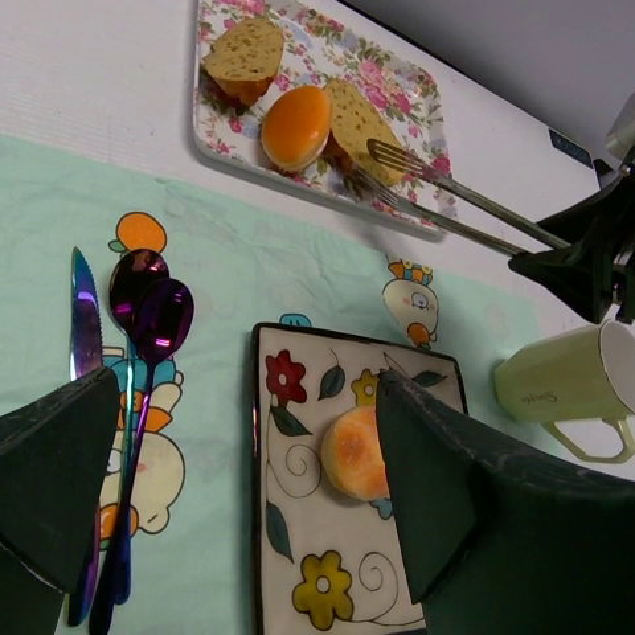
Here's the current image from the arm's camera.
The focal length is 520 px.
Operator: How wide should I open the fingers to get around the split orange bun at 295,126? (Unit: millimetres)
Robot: 68
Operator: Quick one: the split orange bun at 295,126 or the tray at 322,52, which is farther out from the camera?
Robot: tray
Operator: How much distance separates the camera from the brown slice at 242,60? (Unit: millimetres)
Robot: 415
